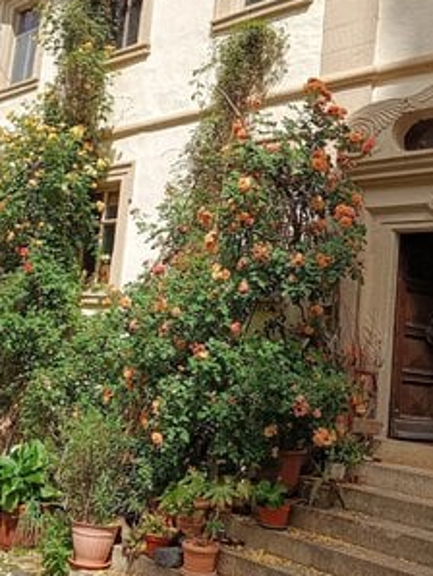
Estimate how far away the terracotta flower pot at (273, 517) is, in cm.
583.8
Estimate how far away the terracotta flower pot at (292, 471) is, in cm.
610.9
